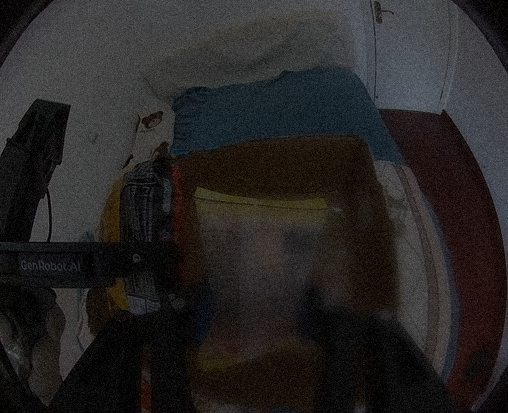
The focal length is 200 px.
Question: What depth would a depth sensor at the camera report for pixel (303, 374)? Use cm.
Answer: 16.0

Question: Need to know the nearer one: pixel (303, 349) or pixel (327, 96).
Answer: pixel (303, 349)

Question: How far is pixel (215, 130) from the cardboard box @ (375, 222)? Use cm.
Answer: 101.8

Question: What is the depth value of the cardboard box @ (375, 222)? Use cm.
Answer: 16.0

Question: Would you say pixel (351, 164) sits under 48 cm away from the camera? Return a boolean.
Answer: True

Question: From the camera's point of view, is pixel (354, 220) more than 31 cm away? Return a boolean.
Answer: False

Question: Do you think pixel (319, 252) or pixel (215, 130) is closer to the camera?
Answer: pixel (319, 252)

